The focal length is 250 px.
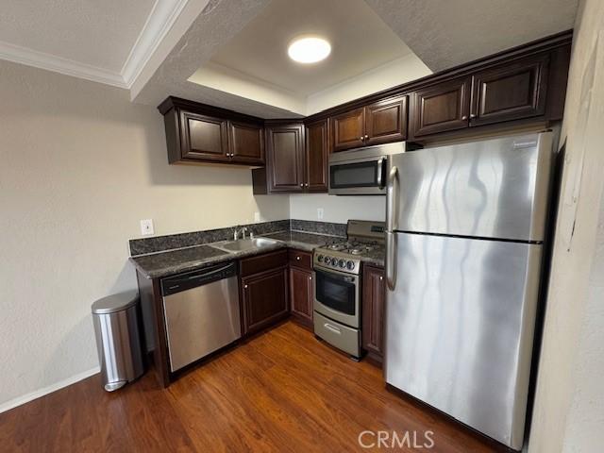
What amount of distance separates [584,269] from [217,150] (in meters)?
2.34

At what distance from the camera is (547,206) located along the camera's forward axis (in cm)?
111

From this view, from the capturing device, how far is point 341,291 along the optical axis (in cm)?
210

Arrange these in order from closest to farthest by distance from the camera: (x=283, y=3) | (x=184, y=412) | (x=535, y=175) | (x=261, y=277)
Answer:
1. (x=535, y=175)
2. (x=283, y=3)
3. (x=184, y=412)
4. (x=261, y=277)

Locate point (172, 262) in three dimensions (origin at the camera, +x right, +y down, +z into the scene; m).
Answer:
(-1.02, 0.28, 1.93)

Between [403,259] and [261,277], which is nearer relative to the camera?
[403,259]

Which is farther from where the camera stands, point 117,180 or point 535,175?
point 117,180

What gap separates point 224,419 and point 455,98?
102 inches

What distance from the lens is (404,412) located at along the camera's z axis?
5.23ft

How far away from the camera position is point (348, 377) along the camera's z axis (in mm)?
1900

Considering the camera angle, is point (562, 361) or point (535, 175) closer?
point (562, 361)

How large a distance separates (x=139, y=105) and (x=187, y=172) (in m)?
0.64

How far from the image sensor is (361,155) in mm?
2105

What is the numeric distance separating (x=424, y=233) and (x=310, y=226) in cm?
178

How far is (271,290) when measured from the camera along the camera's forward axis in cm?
248

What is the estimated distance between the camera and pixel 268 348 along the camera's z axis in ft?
7.38

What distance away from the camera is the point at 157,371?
6.35 feet

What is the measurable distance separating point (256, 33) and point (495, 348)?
2.28m

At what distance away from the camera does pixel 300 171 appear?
8.79 feet

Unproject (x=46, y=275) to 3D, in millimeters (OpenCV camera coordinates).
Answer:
(-1843, 351, 1774)

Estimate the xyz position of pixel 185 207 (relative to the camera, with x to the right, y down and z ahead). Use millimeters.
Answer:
(-1148, -191, 2422)

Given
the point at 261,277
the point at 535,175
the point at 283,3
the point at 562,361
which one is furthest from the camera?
the point at 261,277

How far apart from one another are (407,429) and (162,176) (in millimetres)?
2666
